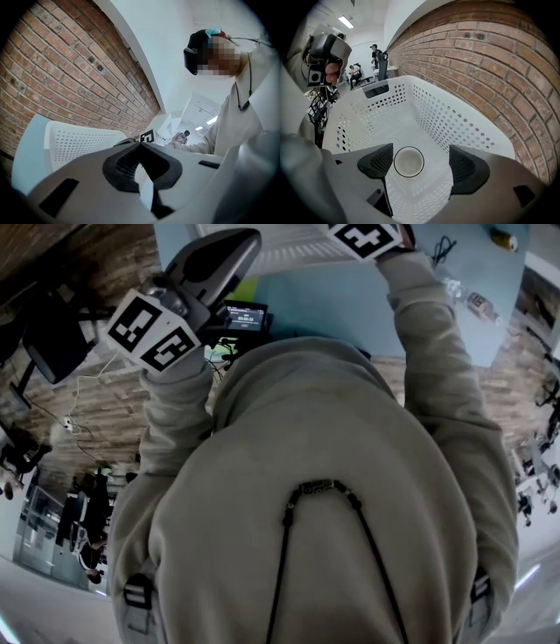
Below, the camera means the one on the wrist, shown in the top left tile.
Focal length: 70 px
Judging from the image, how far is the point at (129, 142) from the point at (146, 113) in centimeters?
roughly 66.3 cm
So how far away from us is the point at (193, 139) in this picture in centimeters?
Looks like 354.2 cm.
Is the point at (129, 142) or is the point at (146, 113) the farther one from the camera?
Looks like the point at (146, 113).
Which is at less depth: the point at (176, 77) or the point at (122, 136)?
The point at (122, 136) is closer to the camera.
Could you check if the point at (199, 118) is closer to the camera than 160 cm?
Nope.
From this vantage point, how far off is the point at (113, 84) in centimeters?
41.5 cm.
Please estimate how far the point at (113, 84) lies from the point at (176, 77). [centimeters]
Around 73.0 cm.
